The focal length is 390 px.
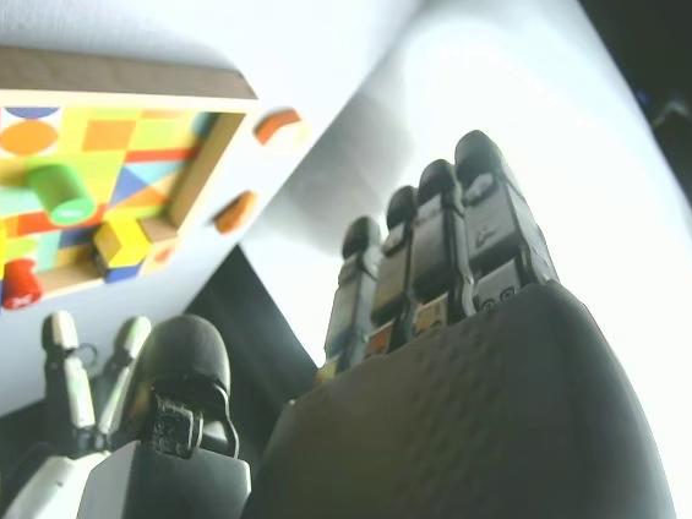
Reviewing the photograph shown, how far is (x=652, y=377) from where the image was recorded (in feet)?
1.55

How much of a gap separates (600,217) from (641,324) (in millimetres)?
151

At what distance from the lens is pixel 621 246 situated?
44.6 centimetres

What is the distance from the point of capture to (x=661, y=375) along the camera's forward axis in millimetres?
466

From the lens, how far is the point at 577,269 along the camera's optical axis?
47.7 cm

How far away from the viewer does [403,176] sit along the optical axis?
1.752 ft

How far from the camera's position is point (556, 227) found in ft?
1.55

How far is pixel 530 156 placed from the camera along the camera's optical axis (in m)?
0.46

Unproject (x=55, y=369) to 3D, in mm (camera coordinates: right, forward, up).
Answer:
(-187, 245, -71)

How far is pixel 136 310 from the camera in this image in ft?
1.92

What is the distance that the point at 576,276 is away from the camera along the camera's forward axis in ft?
1.57

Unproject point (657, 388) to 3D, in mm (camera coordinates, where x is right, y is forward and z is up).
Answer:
(406, 472, -169)

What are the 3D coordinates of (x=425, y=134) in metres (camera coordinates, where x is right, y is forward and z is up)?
(0.104, 0.501, 0.163)
